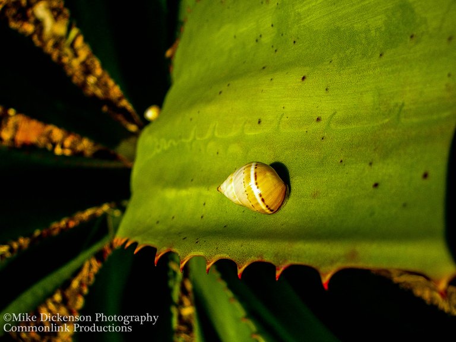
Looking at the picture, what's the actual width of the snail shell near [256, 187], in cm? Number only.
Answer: 2.9
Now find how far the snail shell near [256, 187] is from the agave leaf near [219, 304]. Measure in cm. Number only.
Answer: 16.1
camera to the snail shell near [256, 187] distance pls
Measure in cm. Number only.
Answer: 25.0
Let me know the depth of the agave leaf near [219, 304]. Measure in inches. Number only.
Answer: 14.4
